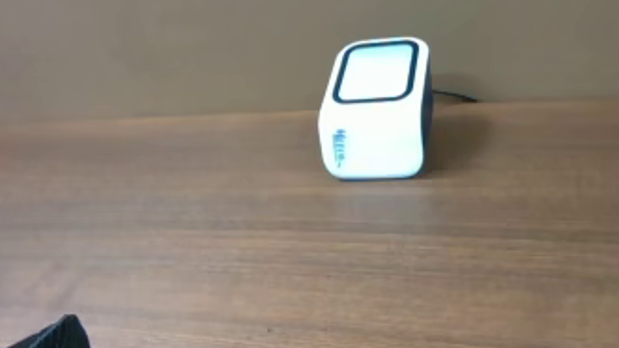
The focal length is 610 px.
The depth of point [255, 152] exceeds that of point [421, 98] by 124 millimetres.
Weighing point [42, 305] against point [412, 305] for camera distance, the nearer is point [412, 305].
The distance from the camera to point [264, 45] is 675 millimetres.
Looking at point [440, 206] and point [449, 311], the one further back is point [440, 206].
